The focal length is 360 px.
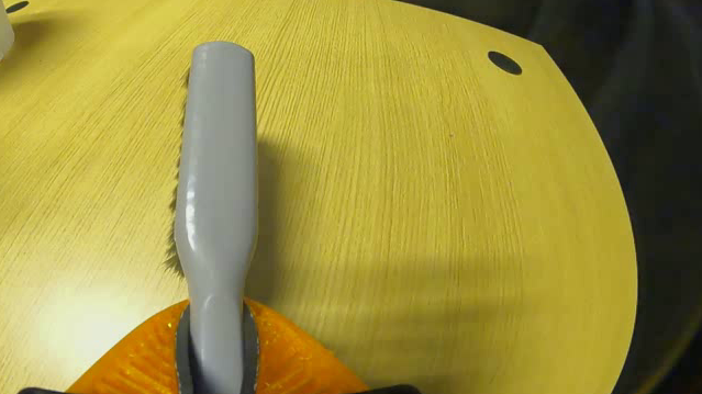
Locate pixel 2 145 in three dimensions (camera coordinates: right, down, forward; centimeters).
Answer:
(-21.0, -3.8, 14.5)

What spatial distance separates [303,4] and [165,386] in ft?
1.228

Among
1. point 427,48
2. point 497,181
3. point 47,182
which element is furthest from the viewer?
point 427,48

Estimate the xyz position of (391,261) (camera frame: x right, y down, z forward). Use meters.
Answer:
(0.021, 0.033, 0.169)

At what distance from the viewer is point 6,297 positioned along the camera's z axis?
0.339ft

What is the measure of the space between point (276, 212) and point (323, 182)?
3.1cm

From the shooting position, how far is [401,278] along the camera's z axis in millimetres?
165

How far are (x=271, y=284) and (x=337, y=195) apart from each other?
0.060 meters

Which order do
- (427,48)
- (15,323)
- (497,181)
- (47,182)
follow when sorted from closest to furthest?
(15,323) < (47,182) < (497,181) < (427,48)

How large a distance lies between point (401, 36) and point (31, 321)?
14.56 inches

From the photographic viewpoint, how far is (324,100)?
0.226 metres

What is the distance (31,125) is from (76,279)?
132mm

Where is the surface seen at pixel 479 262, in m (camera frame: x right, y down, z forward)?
(0.071, 0.037, 0.182)

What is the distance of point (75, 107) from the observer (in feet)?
0.581

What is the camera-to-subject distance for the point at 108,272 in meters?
0.130

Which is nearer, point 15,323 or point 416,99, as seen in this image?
point 15,323

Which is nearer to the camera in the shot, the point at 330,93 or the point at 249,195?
the point at 249,195

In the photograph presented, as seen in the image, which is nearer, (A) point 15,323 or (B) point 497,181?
(A) point 15,323

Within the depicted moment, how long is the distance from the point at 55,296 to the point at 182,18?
0.943ft

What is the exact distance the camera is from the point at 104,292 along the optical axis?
12.5 cm

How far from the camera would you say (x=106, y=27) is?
0.243 metres

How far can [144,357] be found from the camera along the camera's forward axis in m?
0.082

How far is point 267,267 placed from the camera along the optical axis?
0.154m
